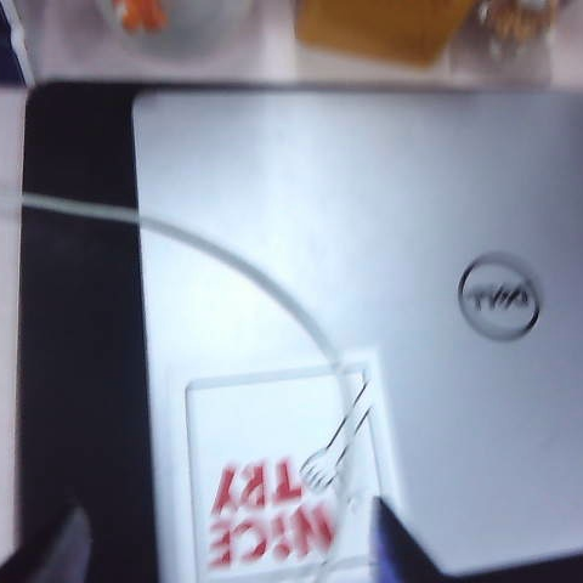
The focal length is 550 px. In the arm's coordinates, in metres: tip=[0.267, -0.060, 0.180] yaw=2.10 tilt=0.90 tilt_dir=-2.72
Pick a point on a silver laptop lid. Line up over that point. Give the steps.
Silver laptop lid: at (436, 243)
Spot straight below the gripper: (222, 493)
Gap right in the image ≈ 0.095 m
Gap up in the image ≈ 0.113 m
Image right, in the arm's axes = (cos(yaw), sin(yaw)) = (cos(2.10), sin(2.10)) = (-0.505, 0.863)
Image up, in the arm's axes = (-sin(yaw), cos(yaw)) = (-0.863, -0.505)
Move = gap right × image right + gap up × image up = 0.095 × (-0.505, 0.863) + 0.113 × (-0.863, -0.505) = (-0.145, 0.025) m
Goal = tip + move = (0.267, -0.060) + (-0.145, 0.025) = (0.122, -0.035) m
Length of the move = √((-0.145)² + 0.025²) = 0.147 m
Lined up to begin with (within 0.02 m)? 0.147 ≥ 0.02, so no
